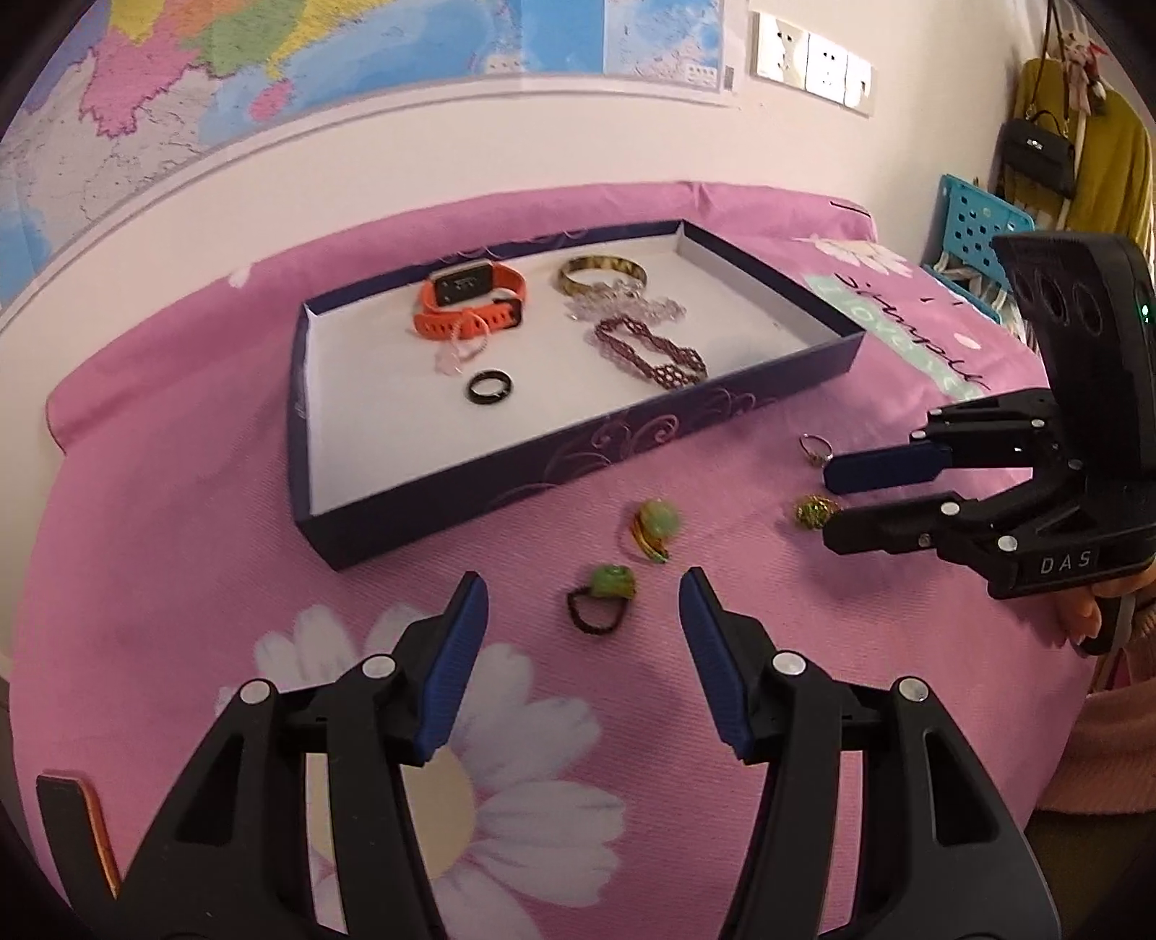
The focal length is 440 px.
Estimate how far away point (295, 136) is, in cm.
21.3
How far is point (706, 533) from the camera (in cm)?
16.2
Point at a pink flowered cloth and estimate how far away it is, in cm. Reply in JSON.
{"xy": [584, 804], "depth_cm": 9.9}
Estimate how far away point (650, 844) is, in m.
0.090
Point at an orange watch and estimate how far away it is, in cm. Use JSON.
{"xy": [479, 278], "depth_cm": 26.5}
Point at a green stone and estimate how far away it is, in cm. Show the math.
Location: (612, 579)
Edges: (590, 580), (634, 582)
Span in the image = √((634 - 590)² + (582 - 580)²) = 44 px
Physical span ≈ 1.4 cm
Distance from the camera = focal length × physical span / span in the image = 440 × 1.4 / 44 = 14.0 cm
